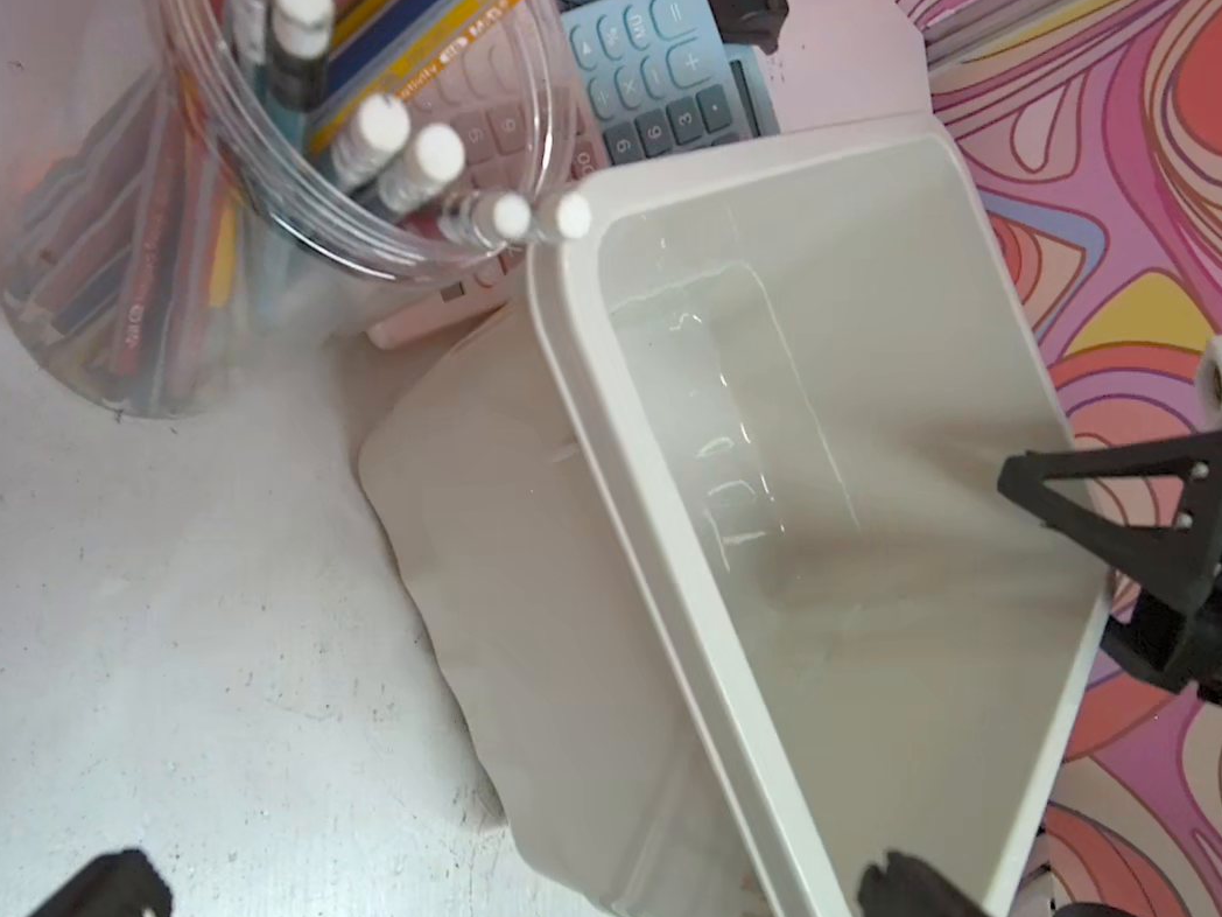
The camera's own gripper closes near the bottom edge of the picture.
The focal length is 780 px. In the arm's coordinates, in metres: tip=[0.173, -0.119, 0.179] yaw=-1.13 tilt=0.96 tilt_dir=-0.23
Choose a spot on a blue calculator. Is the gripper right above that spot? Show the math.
Blue calculator: at (679, 95)
Going straight down, the gripper lands at: (98, 761)
Gap right in the picture ≈ 0.209 m
Gap up in the picture ≈ 0.266 m
Picture right, in the arm's axes = (cos(yaw), sin(yaw)) = (cos(-1.13), sin(-1.13)) = (0.427, -0.904)
Picture up, in the arm's axes = (-sin(yaw), cos(yaw)) = (0.904, 0.427)
Move = gap right * picture right + gap up * picture up = 0.209 * (0.427, -0.904) + 0.266 * (0.904, 0.427) = (0.330, -0.075) m
Target = tip + move = (0.173, -0.119) + (0.330, -0.075) = (0.503, -0.194) m
Distance to move = sqrt(0.330^2 + (-0.075)^2) = 0.338 m
Lined up (within 0.02 m)? 0.338 >= 0.02, so no
